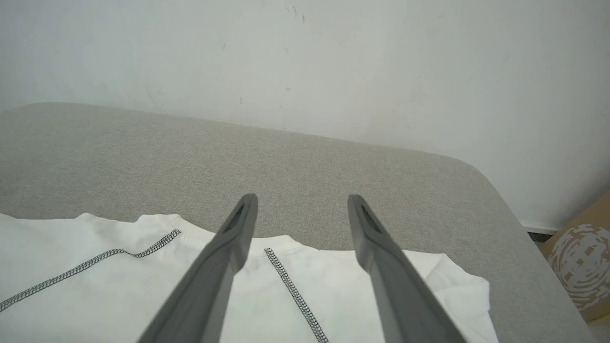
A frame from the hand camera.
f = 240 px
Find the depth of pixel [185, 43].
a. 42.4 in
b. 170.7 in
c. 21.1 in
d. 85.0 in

c

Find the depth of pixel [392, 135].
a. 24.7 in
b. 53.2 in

a

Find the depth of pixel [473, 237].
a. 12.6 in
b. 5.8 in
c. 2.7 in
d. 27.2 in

a

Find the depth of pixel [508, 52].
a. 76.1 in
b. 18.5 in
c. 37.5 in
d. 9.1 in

b

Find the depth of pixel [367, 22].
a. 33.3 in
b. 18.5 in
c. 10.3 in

b

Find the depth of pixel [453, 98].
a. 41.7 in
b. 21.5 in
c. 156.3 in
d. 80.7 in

b

